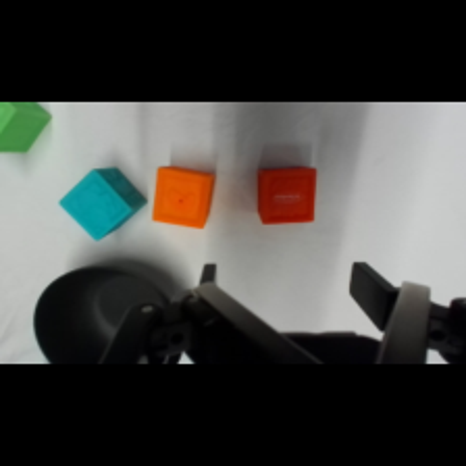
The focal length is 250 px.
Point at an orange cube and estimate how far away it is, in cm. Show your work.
Pixel: (184, 198)
Opposite edges: (157, 192), (208, 201)
Apparent size = √((208 − 157)² + (201 − 192)²) = 52 px
Physical size ≈ 5.3 cm
Depth = focal length × physical size ÷ apparent size = 250 × 5.3 ÷ 52 = 25.5 cm
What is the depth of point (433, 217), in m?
0.311
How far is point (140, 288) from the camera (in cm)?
33.6
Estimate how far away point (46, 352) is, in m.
0.296
